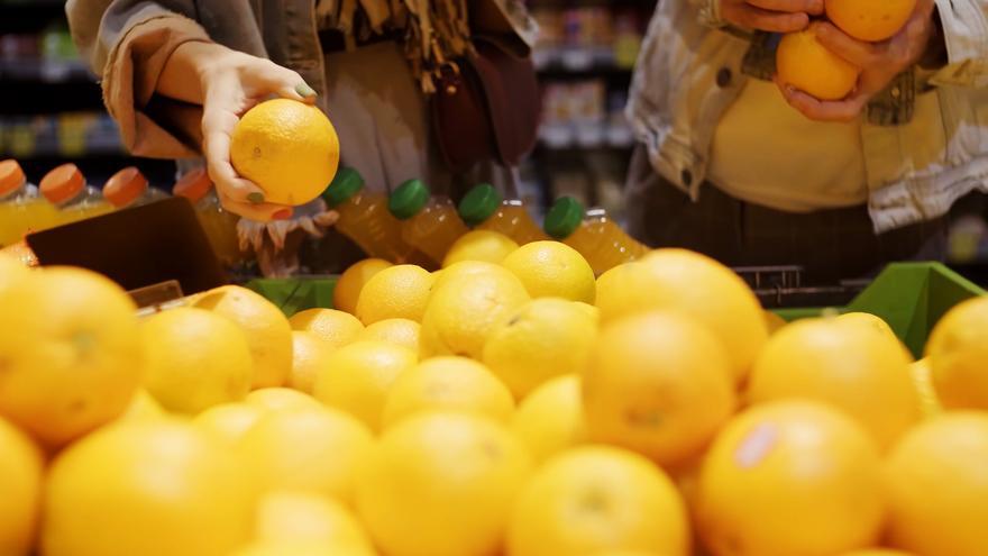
Of the orange at (840, 374) and the orange held in hand at (285, 151), the one nearer the lens is the orange.
Of the point at (211, 472) and the point at (313, 61), the one nearer the lens is the point at (211, 472).
Of the point at (945, 457) and the point at (956, 40), the one nearer the lens is the point at (945, 457).
The camera is separated from the juice bottle at (592, 235) by 128.1 cm.
